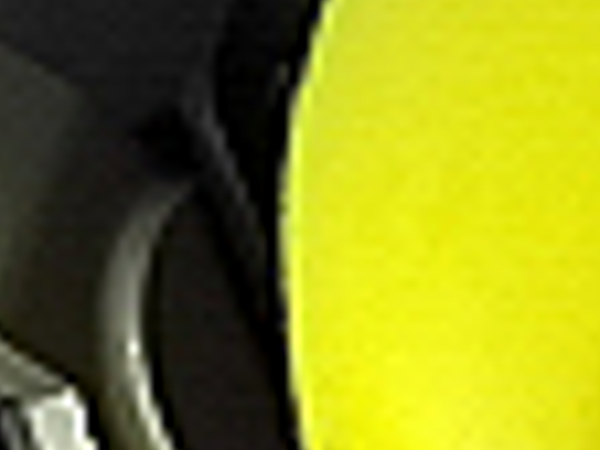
The distance from the camera to point (166, 176) comes out to 260mm.
For point (80, 316) versus point (101, 48), the deeper object is point (101, 48).
The z-distance from the camera to point (48, 305) is 222mm.
The photo places point (273, 155) at a depth of 270mm.
The depth of point (241, 369) is 250mm.
The camera depth at point (80, 155) is 242mm.
Between point (241, 369) and point (101, 48), the distance is 175mm.
A straight line from point (80, 316) to point (166, 176) would be 49mm long.
